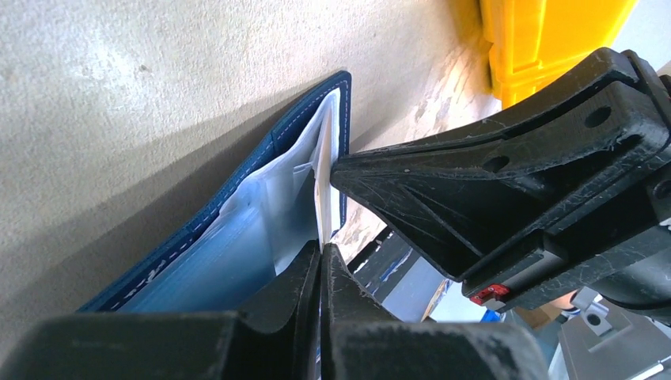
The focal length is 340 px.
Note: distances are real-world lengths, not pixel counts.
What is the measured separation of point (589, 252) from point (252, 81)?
130 mm

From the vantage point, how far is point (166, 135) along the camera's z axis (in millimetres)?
100

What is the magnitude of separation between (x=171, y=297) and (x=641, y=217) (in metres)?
0.153

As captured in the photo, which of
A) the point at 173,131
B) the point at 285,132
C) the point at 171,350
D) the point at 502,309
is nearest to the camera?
the point at 171,350

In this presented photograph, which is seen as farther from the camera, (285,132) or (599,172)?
(285,132)

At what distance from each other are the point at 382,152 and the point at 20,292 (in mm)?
135

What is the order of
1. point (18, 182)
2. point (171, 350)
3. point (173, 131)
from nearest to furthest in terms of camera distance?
1. point (171, 350)
2. point (18, 182)
3. point (173, 131)

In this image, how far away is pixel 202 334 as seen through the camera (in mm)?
32

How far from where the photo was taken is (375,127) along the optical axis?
0.652 feet

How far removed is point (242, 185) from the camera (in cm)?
12.0

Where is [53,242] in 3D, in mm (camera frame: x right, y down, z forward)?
(-76, 13, 88)

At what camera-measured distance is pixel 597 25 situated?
0.751 feet

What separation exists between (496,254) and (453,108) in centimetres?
18.4

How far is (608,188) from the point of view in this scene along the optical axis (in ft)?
0.346

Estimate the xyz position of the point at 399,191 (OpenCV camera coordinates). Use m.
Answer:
(0.027, -0.001, 0.159)

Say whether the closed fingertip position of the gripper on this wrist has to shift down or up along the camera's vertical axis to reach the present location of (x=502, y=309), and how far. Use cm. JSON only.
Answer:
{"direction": "down", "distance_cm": 2.8}

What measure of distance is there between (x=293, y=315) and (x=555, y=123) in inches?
4.24

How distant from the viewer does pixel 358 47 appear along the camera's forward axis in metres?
0.151

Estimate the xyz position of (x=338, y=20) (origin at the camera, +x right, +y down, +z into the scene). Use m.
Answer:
(-0.001, -0.068, 0.133)

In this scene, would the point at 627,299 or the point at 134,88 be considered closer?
the point at 134,88

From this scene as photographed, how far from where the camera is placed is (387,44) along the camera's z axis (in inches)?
6.61

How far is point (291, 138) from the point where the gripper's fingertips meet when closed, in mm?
49

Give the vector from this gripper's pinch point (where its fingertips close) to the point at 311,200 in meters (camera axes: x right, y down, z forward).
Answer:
(-0.005, -0.021, 0.005)

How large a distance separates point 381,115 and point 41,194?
0.519 ft

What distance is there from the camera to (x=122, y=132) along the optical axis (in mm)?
89

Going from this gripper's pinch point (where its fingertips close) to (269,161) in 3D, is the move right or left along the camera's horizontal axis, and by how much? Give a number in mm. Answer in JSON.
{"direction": "left", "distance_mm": 19}

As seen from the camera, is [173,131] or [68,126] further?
[173,131]
